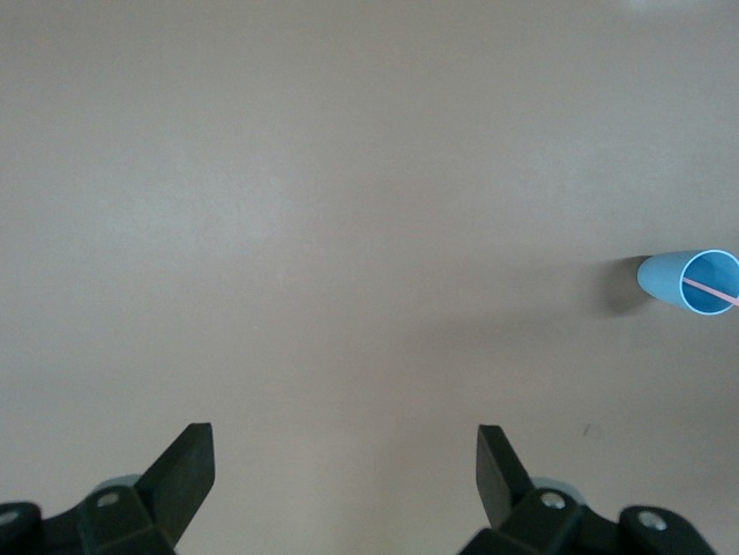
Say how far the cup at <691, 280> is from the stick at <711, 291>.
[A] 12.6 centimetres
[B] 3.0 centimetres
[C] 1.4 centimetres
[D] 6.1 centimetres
B
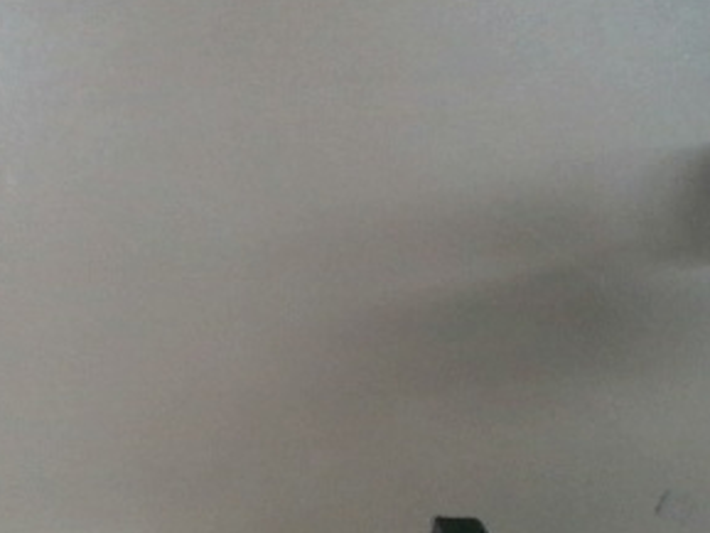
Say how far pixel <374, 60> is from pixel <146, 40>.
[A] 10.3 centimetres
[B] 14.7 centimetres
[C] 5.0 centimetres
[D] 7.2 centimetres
B
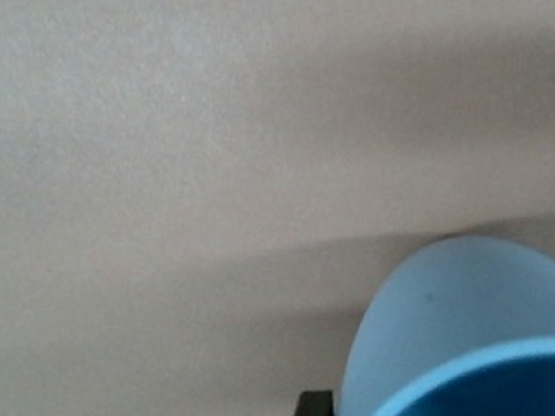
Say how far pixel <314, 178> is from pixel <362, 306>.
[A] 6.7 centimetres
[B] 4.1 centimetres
B
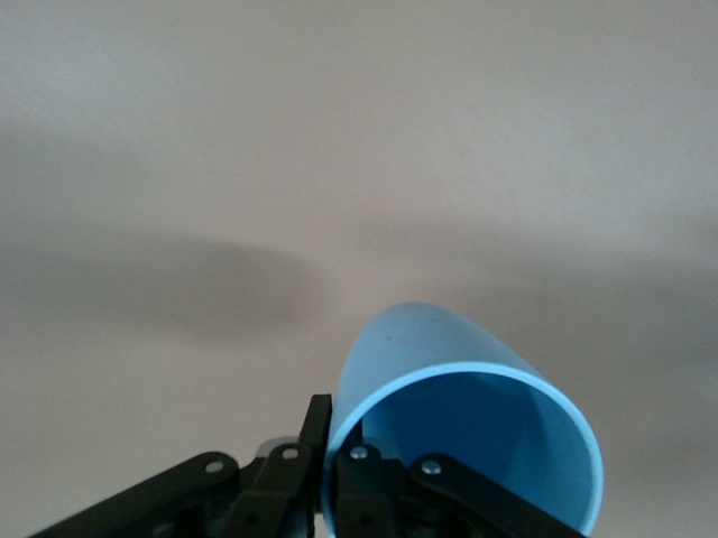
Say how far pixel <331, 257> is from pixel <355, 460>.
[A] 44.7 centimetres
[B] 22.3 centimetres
B
